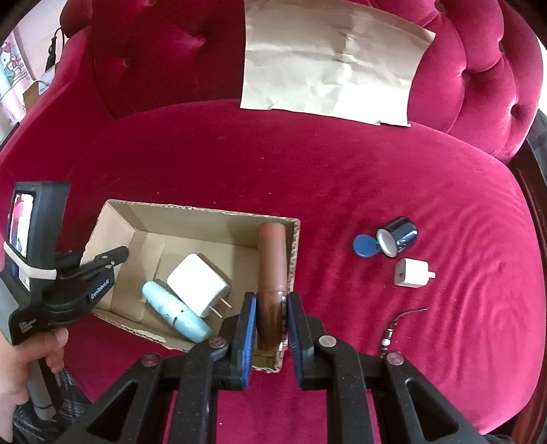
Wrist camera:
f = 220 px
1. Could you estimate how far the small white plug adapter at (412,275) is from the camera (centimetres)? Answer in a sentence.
From the viewpoint of this photo, the small white plug adapter at (412,275) is 19.4 centimetres away.
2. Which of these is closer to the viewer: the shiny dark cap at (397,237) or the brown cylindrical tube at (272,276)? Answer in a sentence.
Between the shiny dark cap at (397,237) and the brown cylindrical tube at (272,276), the lens is nearest to the brown cylindrical tube.
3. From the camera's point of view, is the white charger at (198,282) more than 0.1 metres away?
Yes.
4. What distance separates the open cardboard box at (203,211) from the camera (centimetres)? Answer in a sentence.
The open cardboard box at (203,211) lies at roughly 18.6 centimetres from the camera.
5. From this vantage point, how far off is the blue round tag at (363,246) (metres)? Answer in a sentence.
The camera sees the blue round tag at (363,246) at a depth of 0.232 metres.
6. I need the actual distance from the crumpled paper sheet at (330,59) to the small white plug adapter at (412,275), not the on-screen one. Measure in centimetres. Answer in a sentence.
The segment joining the crumpled paper sheet at (330,59) and the small white plug adapter at (412,275) has a length of 35.8 centimetres.
